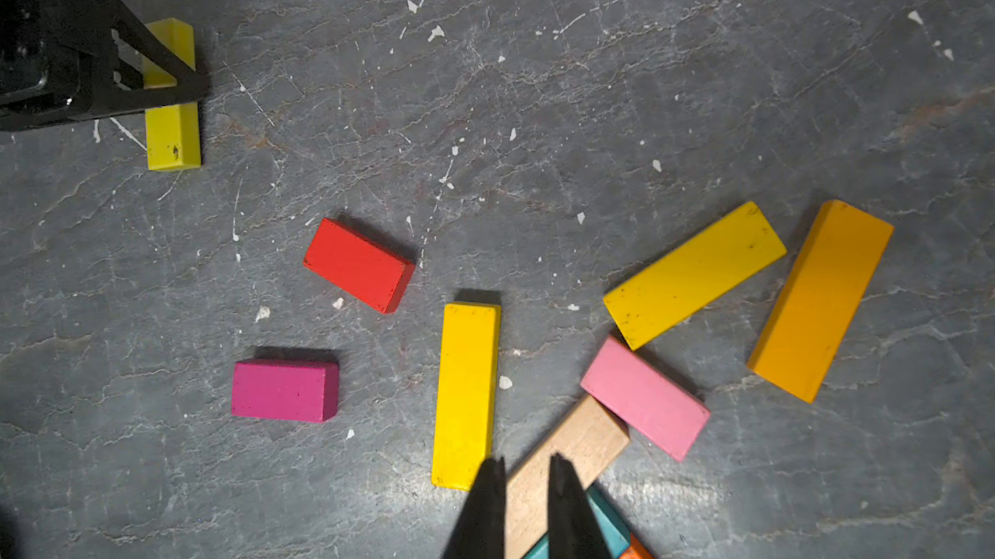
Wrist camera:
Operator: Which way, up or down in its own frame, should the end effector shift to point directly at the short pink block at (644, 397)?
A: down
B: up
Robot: A
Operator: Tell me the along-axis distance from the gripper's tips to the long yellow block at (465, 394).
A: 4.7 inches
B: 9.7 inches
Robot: A
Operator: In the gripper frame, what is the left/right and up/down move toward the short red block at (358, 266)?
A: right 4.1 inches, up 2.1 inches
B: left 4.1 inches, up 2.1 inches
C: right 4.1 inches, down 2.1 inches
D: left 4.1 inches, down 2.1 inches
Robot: D
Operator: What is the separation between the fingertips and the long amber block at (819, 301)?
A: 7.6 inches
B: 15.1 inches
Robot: A
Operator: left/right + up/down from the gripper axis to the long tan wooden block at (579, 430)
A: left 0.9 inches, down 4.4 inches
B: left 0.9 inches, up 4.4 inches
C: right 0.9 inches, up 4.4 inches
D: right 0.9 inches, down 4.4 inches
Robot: D
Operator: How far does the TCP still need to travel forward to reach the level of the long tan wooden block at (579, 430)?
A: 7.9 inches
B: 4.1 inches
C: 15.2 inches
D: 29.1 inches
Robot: B
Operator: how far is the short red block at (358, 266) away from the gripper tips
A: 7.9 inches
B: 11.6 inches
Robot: A
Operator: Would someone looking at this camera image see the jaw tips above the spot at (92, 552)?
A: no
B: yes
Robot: B
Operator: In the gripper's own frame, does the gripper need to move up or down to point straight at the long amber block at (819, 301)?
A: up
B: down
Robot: B
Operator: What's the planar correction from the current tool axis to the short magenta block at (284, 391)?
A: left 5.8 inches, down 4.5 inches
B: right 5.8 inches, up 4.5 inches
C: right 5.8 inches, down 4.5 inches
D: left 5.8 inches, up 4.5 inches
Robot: A
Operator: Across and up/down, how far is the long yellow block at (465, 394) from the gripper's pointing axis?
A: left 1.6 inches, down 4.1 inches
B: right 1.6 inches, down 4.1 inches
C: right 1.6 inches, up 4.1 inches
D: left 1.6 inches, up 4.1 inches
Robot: A
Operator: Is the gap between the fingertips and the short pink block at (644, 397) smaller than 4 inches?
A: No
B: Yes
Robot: A
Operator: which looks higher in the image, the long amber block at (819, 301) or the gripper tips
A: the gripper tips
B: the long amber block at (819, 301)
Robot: B
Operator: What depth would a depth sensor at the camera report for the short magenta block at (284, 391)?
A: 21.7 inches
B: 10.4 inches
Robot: B
